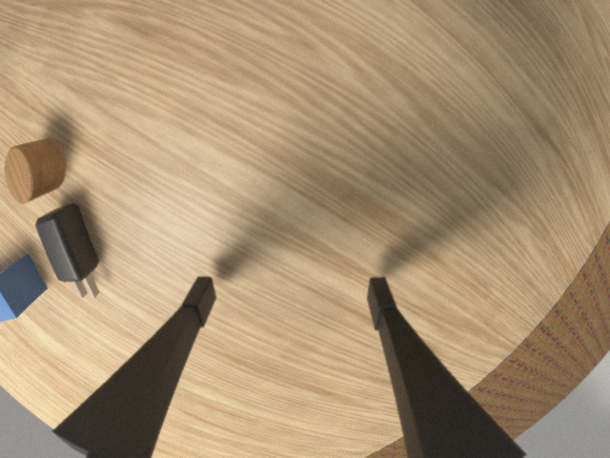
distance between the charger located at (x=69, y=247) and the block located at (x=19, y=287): 3.4 inches
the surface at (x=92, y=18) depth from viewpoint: 3.3 inches
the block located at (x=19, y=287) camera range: 4.7 inches
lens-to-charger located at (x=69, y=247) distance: 4.4 inches
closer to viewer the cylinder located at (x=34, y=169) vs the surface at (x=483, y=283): The cylinder located at (x=34, y=169)
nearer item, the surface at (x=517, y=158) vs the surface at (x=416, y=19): The surface at (x=416, y=19)
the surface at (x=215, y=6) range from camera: 3.5 inches
